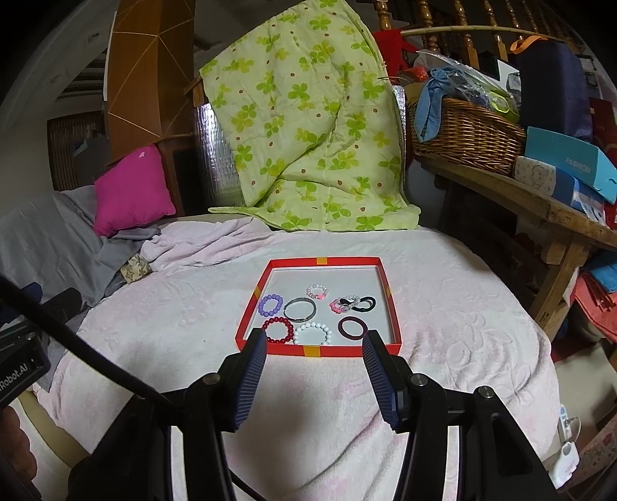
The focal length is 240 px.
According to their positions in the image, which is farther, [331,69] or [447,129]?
[331,69]

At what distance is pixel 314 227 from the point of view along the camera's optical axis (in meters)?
0.814

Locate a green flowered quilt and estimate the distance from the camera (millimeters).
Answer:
(308, 127), 858 millimeters

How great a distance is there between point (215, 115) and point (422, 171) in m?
1.033

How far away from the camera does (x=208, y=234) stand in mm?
715

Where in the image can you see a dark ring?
[353,327]

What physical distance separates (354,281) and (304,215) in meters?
0.445

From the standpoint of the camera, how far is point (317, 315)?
0.438 metres

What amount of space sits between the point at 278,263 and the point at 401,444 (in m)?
0.475

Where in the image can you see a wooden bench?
(539,200)

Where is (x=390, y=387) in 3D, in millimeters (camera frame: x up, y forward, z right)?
(-42, 75, 28)

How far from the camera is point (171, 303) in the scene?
0.506 meters

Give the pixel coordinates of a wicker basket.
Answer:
(462,135)

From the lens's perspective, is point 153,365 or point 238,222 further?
point 238,222

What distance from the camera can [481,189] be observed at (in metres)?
0.519

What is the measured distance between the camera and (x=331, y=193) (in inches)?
36.11

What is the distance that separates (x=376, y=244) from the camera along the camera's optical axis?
2.259 feet

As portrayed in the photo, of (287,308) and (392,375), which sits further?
(287,308)

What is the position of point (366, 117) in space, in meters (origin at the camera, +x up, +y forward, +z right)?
(0.669, 0.852, 0.235)

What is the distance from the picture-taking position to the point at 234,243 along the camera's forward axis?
2.324 ft

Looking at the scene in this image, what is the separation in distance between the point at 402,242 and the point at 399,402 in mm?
683

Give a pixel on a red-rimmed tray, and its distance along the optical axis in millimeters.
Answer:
[319, 261], 575 millimeters

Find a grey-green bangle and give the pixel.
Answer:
(300, 309)
